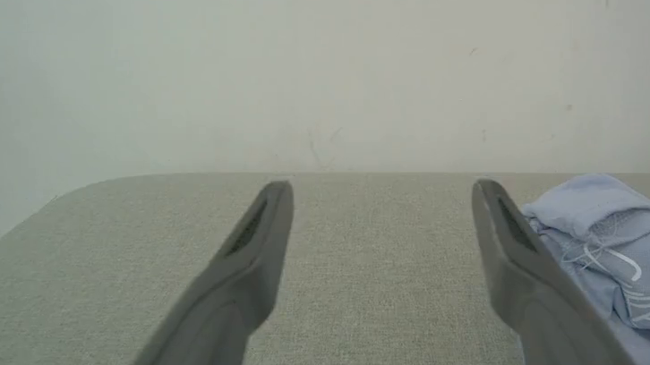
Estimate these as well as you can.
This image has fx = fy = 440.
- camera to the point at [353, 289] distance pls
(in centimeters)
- Roughly 33.4 centimeters.
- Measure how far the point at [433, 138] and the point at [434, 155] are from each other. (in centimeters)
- Roughly 2.9 centimeters.
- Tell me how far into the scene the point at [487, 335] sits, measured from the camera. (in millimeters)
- Roughly 282 millimeters.
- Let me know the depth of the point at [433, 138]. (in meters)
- Roughly 0.661 meters.
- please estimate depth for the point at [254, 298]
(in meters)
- Roughly 0.086 meters.
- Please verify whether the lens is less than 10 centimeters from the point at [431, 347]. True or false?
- False.
